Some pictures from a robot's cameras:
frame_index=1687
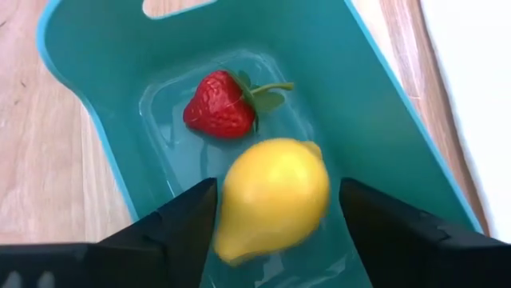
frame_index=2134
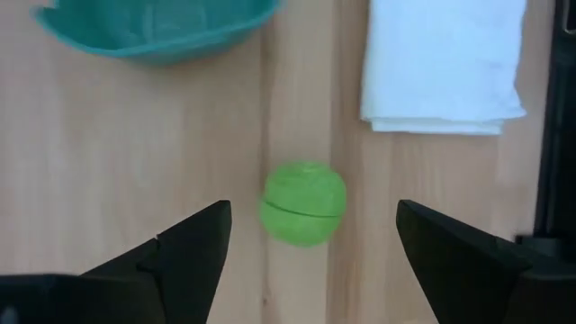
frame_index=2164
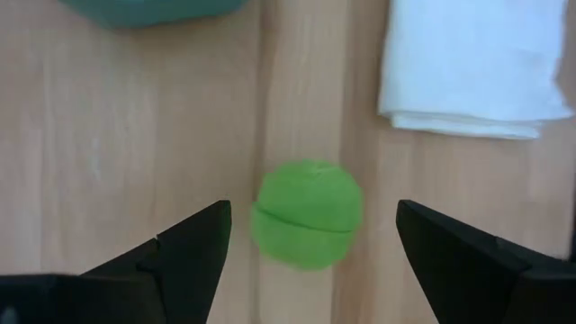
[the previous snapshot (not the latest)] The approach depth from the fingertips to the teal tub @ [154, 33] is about 83 mm.
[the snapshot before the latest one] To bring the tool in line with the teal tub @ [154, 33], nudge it left.
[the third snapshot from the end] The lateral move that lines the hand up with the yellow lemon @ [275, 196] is 4 mm left.
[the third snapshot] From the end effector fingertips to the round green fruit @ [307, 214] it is 7 mm.
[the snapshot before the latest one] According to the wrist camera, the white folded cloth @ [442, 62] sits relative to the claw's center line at 54 mm up.
